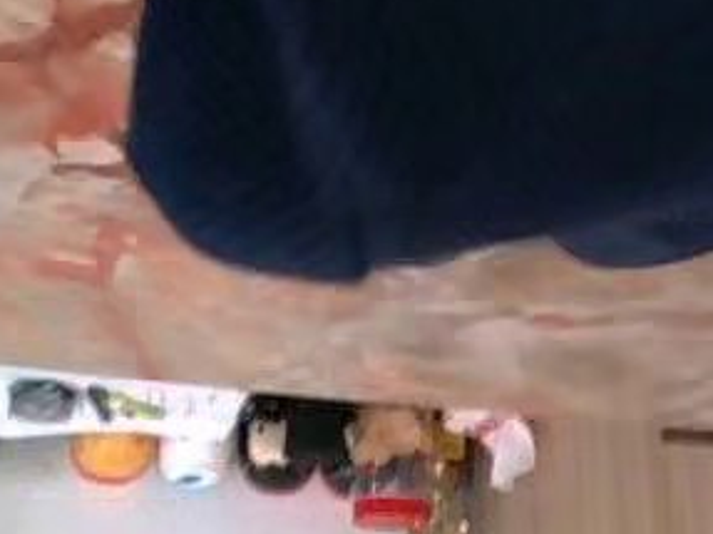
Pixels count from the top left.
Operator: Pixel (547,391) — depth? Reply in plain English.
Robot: The distance from the camera to pixel (547,391) is 25.9 in.
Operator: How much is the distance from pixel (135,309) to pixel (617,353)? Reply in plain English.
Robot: The distance of pixel (135,309) from pixel (617,353) is about 11.0 in.
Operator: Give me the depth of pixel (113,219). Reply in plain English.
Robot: From where the picture was taken, pixel (113,219) is about 17.9 in away.
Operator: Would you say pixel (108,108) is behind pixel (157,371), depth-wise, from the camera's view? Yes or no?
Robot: no
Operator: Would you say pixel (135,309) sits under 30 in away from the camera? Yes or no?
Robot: yes
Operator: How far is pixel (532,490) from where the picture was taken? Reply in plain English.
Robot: Pixel (532,490) is at a depth of 42.6 in.
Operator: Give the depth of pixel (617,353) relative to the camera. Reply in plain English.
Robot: In camera coordinates, pixel (617,353) has a depth of 23.1 in.
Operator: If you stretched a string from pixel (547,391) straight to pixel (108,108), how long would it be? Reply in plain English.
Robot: In the real scene, pixel (547,391) and pixel (108,108) are separated by 15.1 in, point to point.
